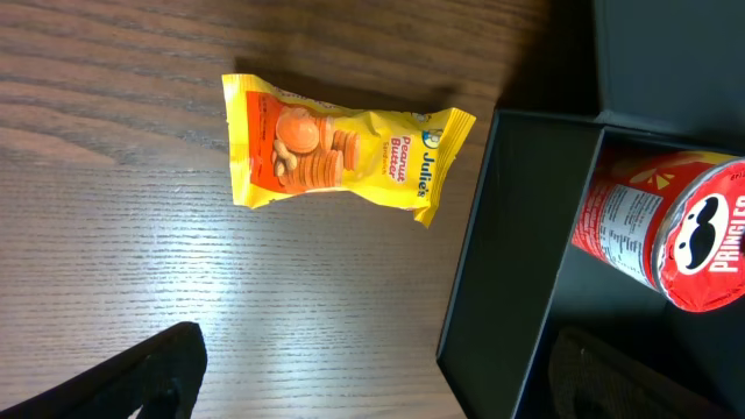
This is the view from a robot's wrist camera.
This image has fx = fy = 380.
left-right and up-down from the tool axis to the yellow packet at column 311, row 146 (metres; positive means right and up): -0.03, 0.02
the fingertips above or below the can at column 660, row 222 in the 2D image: below
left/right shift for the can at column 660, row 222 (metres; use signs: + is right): 0.12
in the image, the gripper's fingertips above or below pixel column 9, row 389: above
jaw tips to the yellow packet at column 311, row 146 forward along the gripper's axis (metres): 0.10
